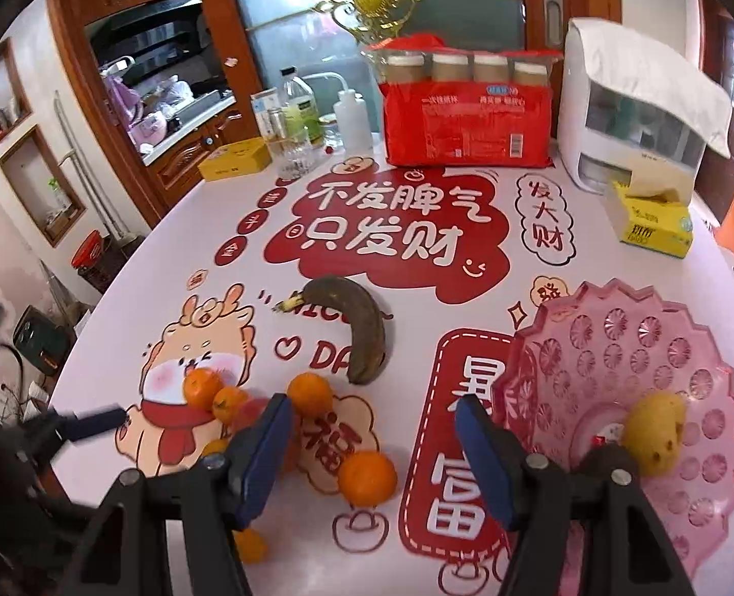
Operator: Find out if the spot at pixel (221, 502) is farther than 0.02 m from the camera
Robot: Yes
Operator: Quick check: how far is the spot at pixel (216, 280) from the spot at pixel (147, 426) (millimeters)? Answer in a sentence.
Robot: Measured point to point, the spot at pixel (216, 280) and the spot at pixel (147, 426) are 220 mm apart.
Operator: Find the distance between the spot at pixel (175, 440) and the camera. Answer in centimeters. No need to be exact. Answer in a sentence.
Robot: The camera sees the spot at pixel (175, 440) at a depth of 26 cm.
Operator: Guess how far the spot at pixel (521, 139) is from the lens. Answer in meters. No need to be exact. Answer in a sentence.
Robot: The spot at pixel (521, 139) is at a depth of 0.42 m.
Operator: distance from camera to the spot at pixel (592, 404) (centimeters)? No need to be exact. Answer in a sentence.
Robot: From where the picture was taken, the spot at pixel (592, 404) is about 21 cm away.
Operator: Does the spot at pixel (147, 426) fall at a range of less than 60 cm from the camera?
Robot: Yes
